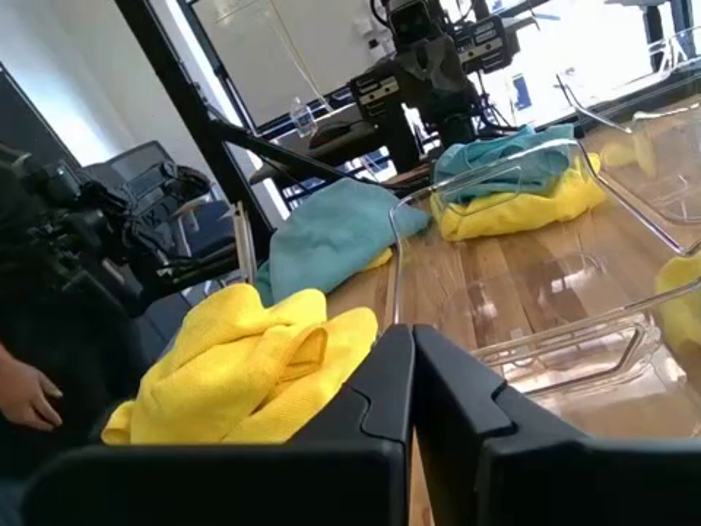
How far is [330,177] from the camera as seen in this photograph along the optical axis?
2.475 ft

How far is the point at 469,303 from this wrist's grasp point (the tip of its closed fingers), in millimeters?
346

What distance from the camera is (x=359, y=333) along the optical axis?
0.398 metres

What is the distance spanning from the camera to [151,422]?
352 mm

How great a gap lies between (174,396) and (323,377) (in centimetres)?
10.6

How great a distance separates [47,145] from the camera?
1165mm

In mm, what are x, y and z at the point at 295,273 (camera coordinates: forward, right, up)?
(596, -68, -14)

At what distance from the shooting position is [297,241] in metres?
0.635

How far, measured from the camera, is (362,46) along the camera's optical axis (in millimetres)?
3024

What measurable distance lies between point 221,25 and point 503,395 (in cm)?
360.6

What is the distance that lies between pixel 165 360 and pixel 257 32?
3.219 metres

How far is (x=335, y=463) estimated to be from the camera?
0.034m

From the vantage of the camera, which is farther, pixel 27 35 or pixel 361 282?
pixel 27 35

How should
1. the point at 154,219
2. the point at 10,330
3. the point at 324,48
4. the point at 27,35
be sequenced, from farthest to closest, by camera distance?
the point at 324,48 → the point at 27,35 → the point at 154,219 → the point at 10,330

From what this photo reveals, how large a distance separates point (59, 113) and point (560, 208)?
119.04 inches

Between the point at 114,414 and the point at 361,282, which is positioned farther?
the point at 361,282

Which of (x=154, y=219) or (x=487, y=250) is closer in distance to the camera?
(x=487, y=250)

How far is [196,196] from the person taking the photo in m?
1.108

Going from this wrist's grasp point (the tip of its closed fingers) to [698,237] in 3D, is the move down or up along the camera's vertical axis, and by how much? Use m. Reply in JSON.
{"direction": "up", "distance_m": 0.040}

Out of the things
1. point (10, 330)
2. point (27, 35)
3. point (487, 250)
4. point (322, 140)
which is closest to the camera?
point (487, 250)

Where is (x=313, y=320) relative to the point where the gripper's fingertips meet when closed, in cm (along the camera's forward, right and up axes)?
(30.3, -4.7, -3.1)

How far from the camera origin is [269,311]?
39.7cm

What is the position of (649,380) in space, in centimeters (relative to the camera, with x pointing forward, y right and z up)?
(24.7, 16.2, -6.4)

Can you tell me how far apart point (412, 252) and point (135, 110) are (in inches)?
124.02

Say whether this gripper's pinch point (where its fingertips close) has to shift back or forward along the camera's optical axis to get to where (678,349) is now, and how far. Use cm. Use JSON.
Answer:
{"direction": "forward", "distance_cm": 9.9}

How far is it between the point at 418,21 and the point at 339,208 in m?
0.243

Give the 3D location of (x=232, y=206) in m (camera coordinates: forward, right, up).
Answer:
(0.793, -0.194, 0.093)
